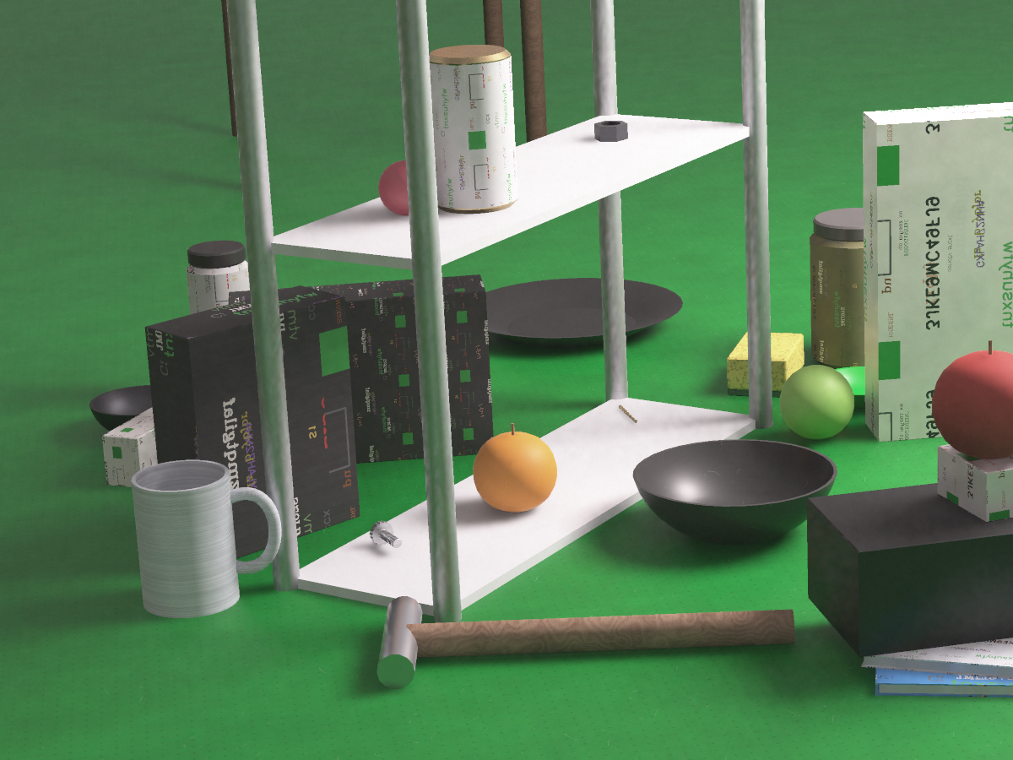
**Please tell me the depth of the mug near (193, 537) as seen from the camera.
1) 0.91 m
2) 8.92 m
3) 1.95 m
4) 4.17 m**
3

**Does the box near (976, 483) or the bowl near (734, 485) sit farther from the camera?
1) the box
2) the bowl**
2

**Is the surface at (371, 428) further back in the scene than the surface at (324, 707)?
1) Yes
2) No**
1

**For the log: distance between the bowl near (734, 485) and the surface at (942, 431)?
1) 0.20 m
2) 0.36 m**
2

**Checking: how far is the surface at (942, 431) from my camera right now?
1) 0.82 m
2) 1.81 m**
2

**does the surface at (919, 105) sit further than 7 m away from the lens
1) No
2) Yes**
1

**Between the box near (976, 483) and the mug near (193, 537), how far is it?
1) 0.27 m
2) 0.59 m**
2

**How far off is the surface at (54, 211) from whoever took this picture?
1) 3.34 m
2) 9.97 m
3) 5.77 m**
1

